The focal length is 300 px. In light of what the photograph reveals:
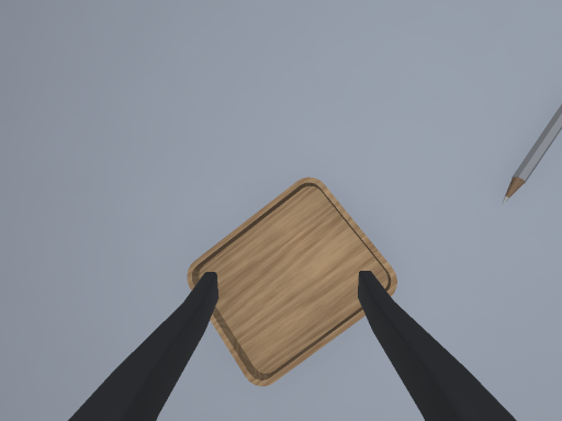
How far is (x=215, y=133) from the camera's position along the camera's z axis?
0.27 metres

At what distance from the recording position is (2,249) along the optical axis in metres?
0.29

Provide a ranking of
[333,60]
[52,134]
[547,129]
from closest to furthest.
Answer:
[547,129]
[333,60]
[52,134]

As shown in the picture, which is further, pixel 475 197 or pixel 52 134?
pixel 52 134

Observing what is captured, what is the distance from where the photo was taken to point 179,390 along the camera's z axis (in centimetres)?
24.2

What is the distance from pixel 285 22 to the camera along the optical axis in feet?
0.89

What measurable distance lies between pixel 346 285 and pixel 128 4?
34.0cm

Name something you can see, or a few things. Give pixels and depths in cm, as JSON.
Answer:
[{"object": "tray", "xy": [289, 280], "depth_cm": 23.6}, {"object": "pencil", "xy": [536, 154], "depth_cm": 21.1}]

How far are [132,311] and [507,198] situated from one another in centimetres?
30.4

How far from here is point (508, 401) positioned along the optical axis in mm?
201

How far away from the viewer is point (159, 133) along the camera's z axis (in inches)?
10.96

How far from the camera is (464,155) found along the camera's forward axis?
0.23 meters

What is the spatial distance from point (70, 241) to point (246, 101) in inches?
8.07

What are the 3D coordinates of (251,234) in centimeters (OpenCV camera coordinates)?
(-2.3, 1.9, 24.6)

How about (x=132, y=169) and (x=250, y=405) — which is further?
(x=132, y=169)

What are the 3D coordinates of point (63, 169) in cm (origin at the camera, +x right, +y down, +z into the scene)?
(-20.9, -3.9, 29.2)

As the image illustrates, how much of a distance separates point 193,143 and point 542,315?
0.959 ft

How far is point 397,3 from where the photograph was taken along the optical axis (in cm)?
25.4
